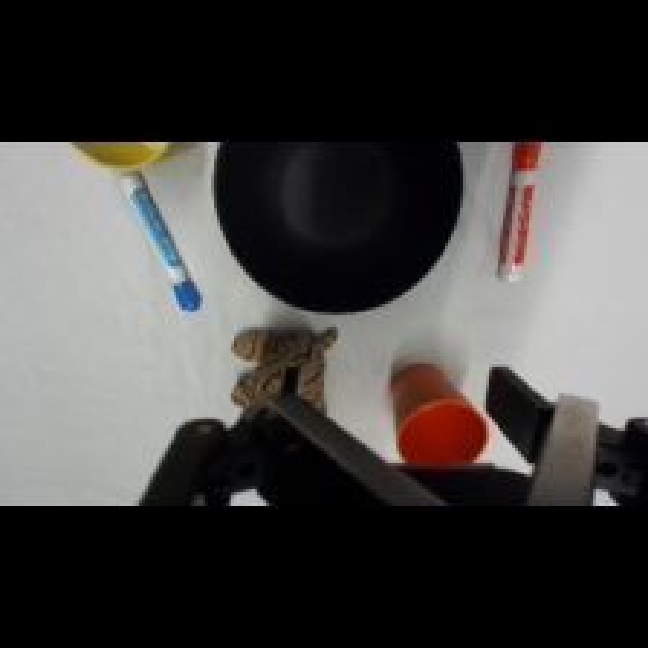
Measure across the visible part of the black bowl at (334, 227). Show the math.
True size ≈ 16.9 cm
Edge pixels: (224, 228), (452, 228)
Size in the image = 452 - 224 = 228 px
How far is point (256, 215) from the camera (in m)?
0.287
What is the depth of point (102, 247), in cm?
31.8
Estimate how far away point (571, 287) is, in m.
0.338
